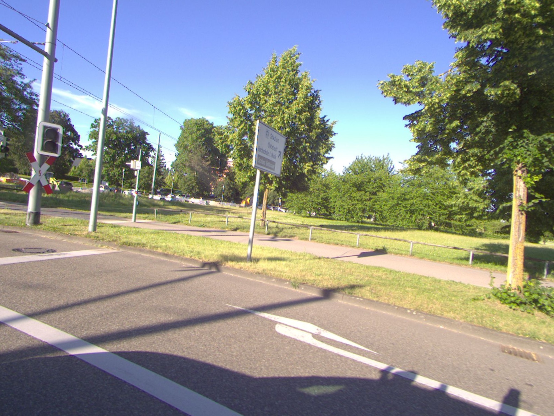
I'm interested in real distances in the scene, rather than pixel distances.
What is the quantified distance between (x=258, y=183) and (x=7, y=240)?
1342 centimetres

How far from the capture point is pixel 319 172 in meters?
19.0

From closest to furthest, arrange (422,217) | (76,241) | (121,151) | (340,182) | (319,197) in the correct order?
1. (76,241)
2. (422,217)
3. (340,182)
4. (319,197)
5. (121,151)

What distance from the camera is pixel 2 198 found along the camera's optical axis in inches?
805

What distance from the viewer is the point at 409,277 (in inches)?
382

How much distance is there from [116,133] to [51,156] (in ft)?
230

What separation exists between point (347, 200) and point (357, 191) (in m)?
1.81

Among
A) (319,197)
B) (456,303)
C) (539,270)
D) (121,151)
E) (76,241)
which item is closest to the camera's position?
(456,303)

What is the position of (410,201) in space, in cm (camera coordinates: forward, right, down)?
(3822, 1503, -72)

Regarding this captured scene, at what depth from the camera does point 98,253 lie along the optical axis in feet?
26.5

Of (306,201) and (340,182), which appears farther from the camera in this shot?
(306,201)

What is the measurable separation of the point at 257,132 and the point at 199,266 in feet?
10.7

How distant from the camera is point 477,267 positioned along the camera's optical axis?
42.5ft

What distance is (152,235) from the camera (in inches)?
456

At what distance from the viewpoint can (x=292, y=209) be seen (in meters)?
51.8

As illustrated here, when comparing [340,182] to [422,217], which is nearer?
[422,217]

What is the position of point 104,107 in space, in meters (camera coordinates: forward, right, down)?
(10.83, -5.38, -2.99)

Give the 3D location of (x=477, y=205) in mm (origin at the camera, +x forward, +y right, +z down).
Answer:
(13531, 8021, -108)

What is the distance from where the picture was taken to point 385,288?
313 inches

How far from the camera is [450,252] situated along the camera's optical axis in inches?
643

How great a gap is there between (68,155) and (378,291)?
88.8 metres

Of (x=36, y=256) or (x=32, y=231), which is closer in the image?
(x=36, y=256)

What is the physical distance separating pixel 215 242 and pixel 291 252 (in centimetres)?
259
